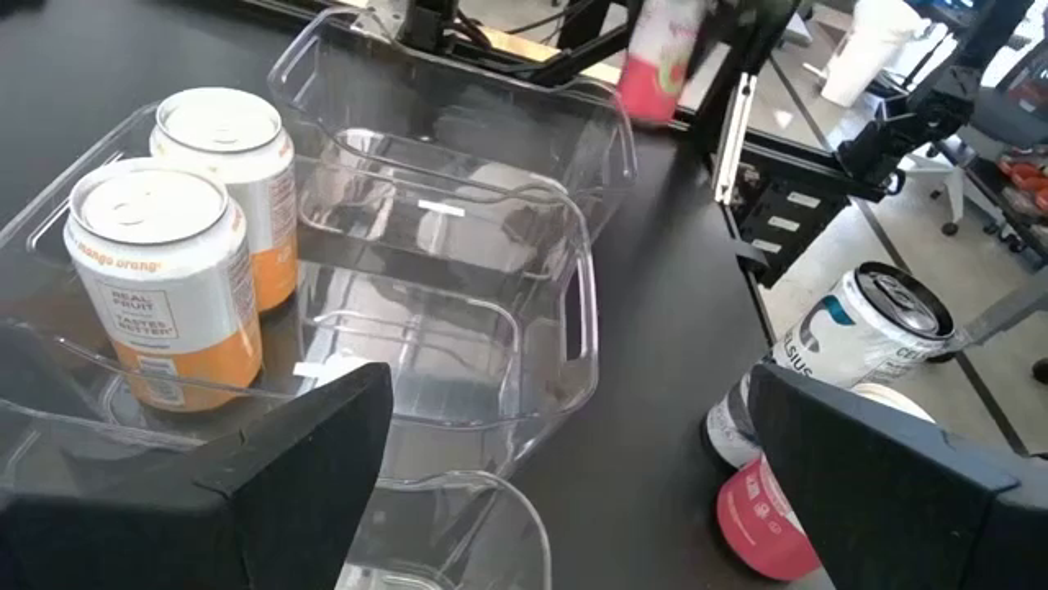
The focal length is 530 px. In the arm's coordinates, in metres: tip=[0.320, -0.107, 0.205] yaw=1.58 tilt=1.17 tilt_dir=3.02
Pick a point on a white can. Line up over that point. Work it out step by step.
White can: pixel (158, 223)
Where the gripper would land: below the image
Offset right in the image ≈ -0.146 m
Offset up in the image ≈ 0.112 m
Image right, in the arm's axes = (cos(yaw), sin(yaw)) = (cos(1.58), sin(1.58)) = (-0.009, 1.000)
Image up, in the arm's axes = (-sin(yaw), cos(yaw)) = (-1.000, -0.009)
Move = offset right × image right + offset up × image up = -0.146 × (-0.009, 1.000) + 0.112 × (-1.000, -0.009) = (-0.111, -0.147) m
New position = tip + move = (0.320, -0.107) + (-0.111, -0.147) = (0.209, -0.254) m
Distance to move = √((-0.111)² + (-0.147)²) = 0.184 m
Lined up before moving (within 0.02 m)? 0.184 ≥ 0.02, so no
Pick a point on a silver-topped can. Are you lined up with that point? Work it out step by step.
Silver-topped can: pixel (875, 326)
Where the gripper would land: below the image
Offset right in the image ≈ 0.186 m
Offset up in the image ≈ 0.114 m
Image right, in the arm's axes = (cos(yaw), sin(yaw)) = (cos(1.58), sin(1.58)) = (-0.009, 1.000)
Image up, in the arm's axes = (-sin(yaw), cos(yaw)) = (-1.000, -0.009)
Move = offset right × image right + offset up × image up = 0.186 × (-0.009, 1.000) + 0.114 × (-1.000, -0.009) = (-0.116, 0.185) m
New position = tip + move = (0.320, -0.107) + (-0.116, 0.185) = (0.204, 0.078) m
Distance to move = √((-0.116)² + 0.185²) = 0.218 m
Lined up (within 0.02 m)? 0.218 ≥ 0.02, so no
